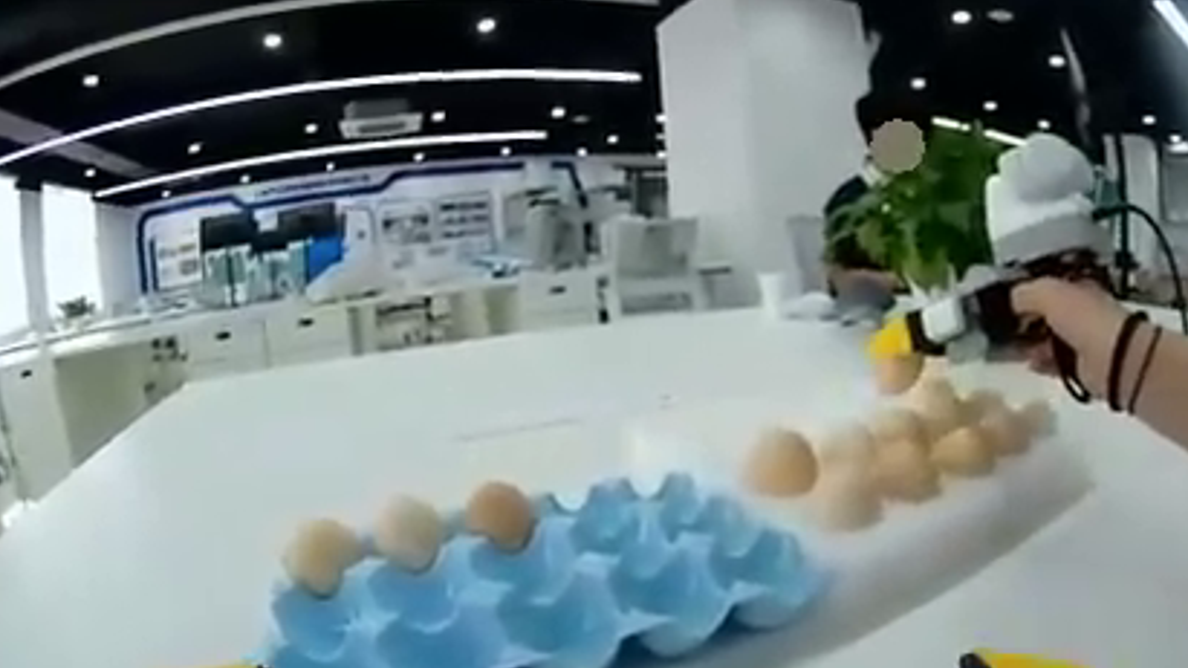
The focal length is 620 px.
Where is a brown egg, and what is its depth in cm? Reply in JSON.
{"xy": [501, 513], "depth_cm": 29.6}
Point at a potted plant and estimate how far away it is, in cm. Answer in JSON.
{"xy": [917, 224], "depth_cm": 77.7}
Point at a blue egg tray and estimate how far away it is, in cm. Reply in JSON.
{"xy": [654, 571], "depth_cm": 26.5}
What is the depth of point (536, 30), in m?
4.539
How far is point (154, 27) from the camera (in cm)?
275.2
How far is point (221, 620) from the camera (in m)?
0.273
